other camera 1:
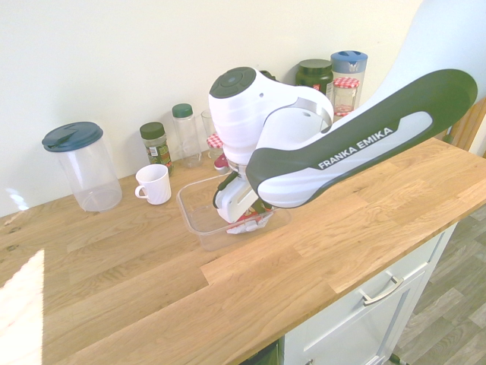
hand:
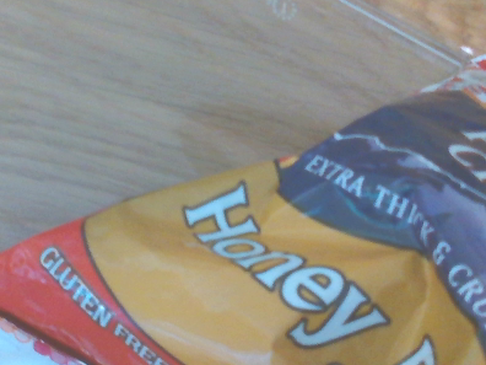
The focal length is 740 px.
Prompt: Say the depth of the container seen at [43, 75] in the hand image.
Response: 19.1 cm

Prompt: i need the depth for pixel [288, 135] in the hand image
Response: 21.3 cm

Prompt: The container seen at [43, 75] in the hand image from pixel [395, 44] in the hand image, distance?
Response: 10.6 cm

